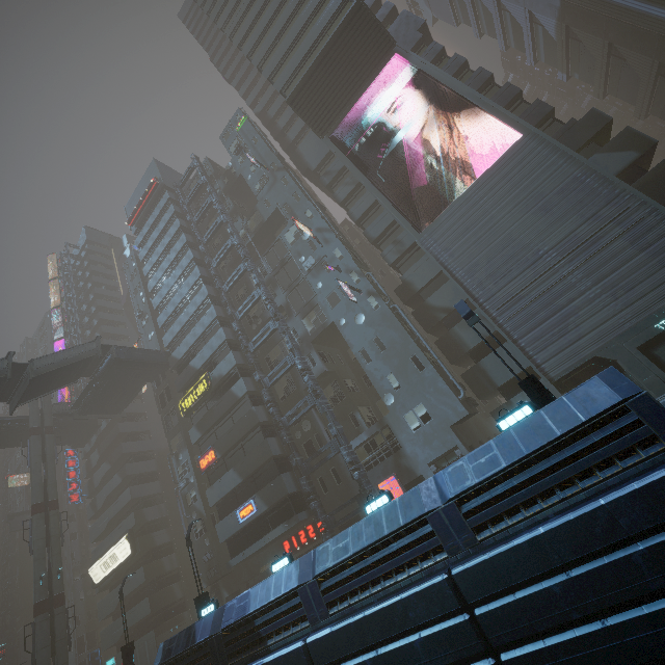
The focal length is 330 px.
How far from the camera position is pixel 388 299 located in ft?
92.6

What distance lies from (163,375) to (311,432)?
22.3 meters

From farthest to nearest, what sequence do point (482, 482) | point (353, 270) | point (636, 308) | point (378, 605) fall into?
point (353, 270), point (636, 308), point (378, 605), point (482, 482)

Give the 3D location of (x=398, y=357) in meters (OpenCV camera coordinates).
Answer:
(4.84, 1.87, 24.38)

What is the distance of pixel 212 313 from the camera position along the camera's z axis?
33.4 meters

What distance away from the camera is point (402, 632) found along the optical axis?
9422 mm

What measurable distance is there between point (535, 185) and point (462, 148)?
28028 millimetres

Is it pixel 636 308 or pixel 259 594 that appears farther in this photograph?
pixel 636 308

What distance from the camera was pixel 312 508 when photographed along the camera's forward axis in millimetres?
23953

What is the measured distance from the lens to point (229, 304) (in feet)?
110

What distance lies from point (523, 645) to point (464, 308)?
984cm

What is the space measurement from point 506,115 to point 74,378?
42969 mm

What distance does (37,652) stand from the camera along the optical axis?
2861cm

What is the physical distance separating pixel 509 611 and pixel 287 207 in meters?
33.9

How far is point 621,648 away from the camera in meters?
6.91

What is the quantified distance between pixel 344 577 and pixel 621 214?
21.1 metres

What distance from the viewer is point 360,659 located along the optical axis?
10016mm

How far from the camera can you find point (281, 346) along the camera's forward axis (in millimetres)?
31594

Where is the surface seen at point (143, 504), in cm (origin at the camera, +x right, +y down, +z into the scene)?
(-2350, 2143, 4144)

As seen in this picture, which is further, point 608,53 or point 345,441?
point 608,53

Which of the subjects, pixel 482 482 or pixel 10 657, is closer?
pixel 482 482

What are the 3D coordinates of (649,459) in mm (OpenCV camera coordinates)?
(7115, 2853, 7453)

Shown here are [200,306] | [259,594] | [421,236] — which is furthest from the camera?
[200,306]
